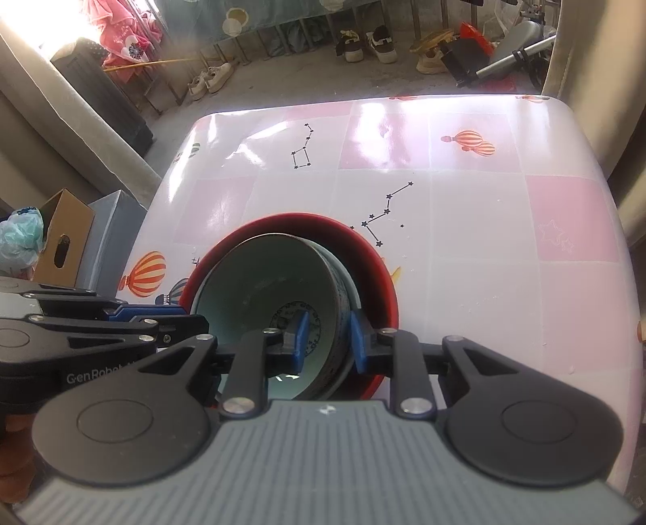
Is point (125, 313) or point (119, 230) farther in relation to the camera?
point (119, 230)

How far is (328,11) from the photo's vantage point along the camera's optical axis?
1.201 meters

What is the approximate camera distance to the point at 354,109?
0.372m

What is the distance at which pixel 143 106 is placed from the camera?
63.56 inches

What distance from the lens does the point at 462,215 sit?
0.872ft

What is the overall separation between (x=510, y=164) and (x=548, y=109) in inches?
5.15

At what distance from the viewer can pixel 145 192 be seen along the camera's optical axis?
110.2 centimetres

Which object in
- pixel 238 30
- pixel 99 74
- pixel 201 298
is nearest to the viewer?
pixel 201 298

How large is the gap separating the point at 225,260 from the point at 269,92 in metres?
1.450

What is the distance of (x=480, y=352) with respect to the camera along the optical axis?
0.251ft

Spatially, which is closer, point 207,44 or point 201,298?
point 201,298

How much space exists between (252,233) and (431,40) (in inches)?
52.04

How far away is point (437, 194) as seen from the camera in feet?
0.926

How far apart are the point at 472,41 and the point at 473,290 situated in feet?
2.843

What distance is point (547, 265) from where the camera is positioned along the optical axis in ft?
0.734

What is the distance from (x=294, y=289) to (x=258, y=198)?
180 millimetres

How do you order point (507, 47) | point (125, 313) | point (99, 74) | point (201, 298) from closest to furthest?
1. point (125, 313)
2. point (201, 298)
3. point (507, 47)
4. point (99, 74)

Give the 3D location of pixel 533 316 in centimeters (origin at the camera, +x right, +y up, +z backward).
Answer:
(17.4, -5.8, -21.2)

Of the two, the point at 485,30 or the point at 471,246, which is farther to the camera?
the point at 485,30

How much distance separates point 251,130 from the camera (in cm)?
40.7

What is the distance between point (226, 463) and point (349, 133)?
361 millimetres

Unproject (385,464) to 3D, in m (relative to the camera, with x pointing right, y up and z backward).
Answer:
(0.009, -0.036, -0.040)

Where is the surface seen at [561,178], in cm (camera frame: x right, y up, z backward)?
(25.1, 7.7, -24.9)
